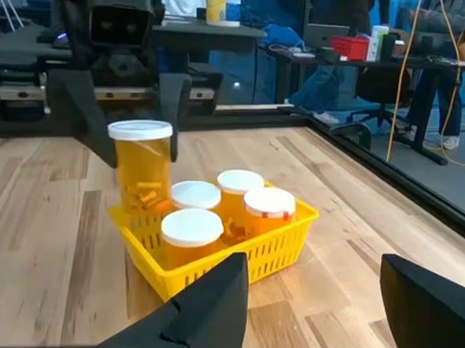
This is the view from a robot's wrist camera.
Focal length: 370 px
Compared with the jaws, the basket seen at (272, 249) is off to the left.
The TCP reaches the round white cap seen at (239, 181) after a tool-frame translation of 2.1 inches to the left, 1.8 inches down and 9.3 inches forward.
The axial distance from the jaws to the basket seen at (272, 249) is 7.2 inches.
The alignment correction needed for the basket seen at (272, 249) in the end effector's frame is 0.9 inches to the left and 3.5 inches down.
